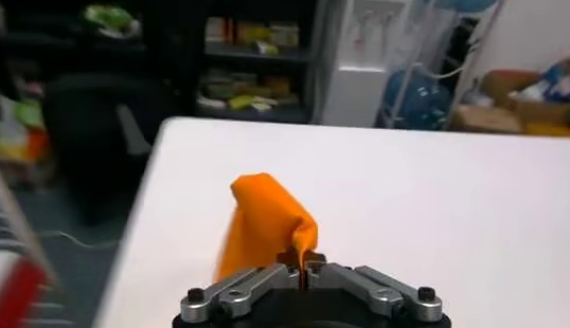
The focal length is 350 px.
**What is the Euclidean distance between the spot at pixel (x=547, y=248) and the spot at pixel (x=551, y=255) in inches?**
0.5 inches

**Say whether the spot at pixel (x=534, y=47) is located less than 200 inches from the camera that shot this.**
yep

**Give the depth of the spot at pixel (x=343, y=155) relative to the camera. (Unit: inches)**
23.7 inches

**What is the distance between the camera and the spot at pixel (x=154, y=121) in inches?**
42.4 inches

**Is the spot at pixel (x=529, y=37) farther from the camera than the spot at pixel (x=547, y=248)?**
yep

